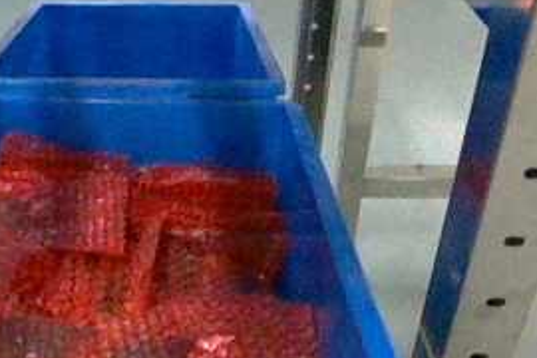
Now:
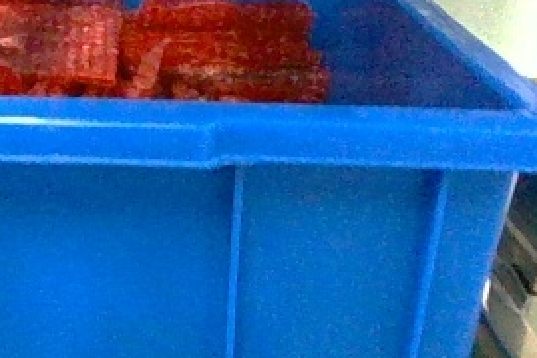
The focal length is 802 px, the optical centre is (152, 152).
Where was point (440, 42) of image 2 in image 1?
[343, 292]
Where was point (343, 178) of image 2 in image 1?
out of view
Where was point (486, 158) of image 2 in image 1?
out of view
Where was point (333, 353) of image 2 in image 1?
out of view
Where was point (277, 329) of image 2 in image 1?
out of view
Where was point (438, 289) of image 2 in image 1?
out of view
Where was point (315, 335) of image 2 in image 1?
out of view
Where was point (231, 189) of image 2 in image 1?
out of view
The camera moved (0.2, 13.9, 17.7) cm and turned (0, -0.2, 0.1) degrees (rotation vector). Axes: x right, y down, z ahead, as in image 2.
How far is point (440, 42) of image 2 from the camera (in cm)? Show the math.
Same point in image 1: (343, 292)
Lens distortion: small
With the camera's turn undone = (343, 292) rotated by (0, 0.2, -0.1) degrees = (346, 292)
Parallax in y = 292 - 42 = 250 px
Pixels from centre = 292 - 152 = 140 px
Depth = (focal length · move down - pixels from centre · move ahead) / parallax = (802 · 13.9 - 140 · 17.7) / 250 = (11147.8 - 2478) / 250 = 8669.8 / 250 = 34.7 cm
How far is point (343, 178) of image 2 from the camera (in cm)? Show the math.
Same point in image 1: out of view, so can't triangulate
Depth by eye ≈ 25.9 cm
